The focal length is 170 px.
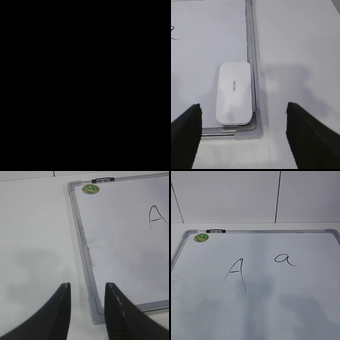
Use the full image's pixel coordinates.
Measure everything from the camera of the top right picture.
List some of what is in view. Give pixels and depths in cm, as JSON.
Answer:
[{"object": "eraser", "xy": [234, 93], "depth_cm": 30.9}, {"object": "blackboard", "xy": [184, 67], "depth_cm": 37.6}]

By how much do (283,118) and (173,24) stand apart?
15.02 inches

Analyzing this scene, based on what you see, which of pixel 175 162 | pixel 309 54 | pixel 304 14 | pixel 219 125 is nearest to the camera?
pixel 175 162

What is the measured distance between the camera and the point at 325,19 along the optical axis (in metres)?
0.481

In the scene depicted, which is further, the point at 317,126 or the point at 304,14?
the point at 304,14

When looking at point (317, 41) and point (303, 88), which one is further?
point (317, 41)

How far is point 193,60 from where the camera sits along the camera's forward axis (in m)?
0.387

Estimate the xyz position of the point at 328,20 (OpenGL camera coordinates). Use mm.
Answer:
(197, 174, -479)

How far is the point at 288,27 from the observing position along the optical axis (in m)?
0.462

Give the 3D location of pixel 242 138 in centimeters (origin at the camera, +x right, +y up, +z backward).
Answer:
(-2.2, -8.9, -28.9)

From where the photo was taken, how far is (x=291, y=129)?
0.112 metres

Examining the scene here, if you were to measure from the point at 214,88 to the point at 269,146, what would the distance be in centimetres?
15.1

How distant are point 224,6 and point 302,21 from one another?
0.234 metres

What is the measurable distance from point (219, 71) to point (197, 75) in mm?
57

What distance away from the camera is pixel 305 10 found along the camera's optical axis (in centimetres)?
50.5

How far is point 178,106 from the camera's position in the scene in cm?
32.3

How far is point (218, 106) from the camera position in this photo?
0.968 feet

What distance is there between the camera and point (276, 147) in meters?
0.294
